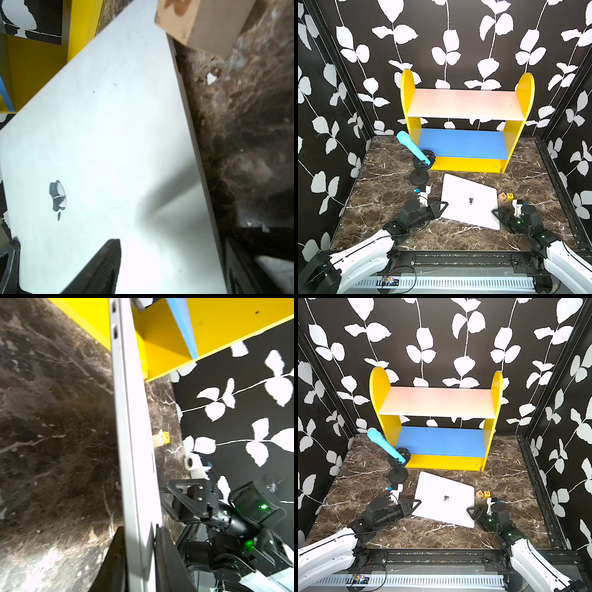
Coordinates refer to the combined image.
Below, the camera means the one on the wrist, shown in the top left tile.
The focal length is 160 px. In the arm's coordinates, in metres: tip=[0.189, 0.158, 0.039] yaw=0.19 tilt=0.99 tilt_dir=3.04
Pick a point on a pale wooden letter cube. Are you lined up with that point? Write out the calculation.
Pale wooden letter cube: at (203, 23)
Where the gripper would land, going straight down: (178, 240)
Error right in the image ≈ 0.014 m
Error up in the image ≈ 0.102 m
Image right, in the arm's axes = (cos(yaw), sin(yaw)) = (cos(0.19), sin(0.19)) = (0.982, 0.189)
Image up, in the arm's axes = (-sin(yaw), cos(yaw)) = (-0.189, 0.982)
Move = error right × image right + error up × image up = 0.014 × (0.982, 0.189) + 0.102 × (-0.189, 0.982) = (-0.006, 0.103) m
Goal = tip + move = (0.189, 0.158) + (-0.006, 0.103) = (0.183, 0.261) m
Length of the move = √((-0.006)² + 0.103²) = 0.103 m
Lined up (within 0.02 m)? 0.103 ≥ 0.02, so no
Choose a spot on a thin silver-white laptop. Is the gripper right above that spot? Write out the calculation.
Thin silver-white laptop: at (101, 139)
Where the gripper would land, going straight down: (178, 240)
Error right in the image ≈ -0.067 m
Error up in the image ≈ 0.050 m
Image right, in the arm's axes = (cos(yaw), sin(yaw)) = (cos(0.19), sin(0.19)) = (0.982, 0.189)
Image up, in the arm's axes = (-sin(yaw), cos(yaw)) = (-0.189, 0.982)
Move = error right × image right + error up × image up = -0.067 × (0.982, 0.189) + 0.050 × (-0.189, 0.982) = (-0.075, 0.036) m
Goal = tip + move = (0.189, 0.158) + (-0.075, 0.036) = (0.114, 0.194) m
Length of the move = √((-0.075)² + 0.036²) = 0.083 m
Lined up (within 0.02 m)? 0.083 ≥ 0.02, so no
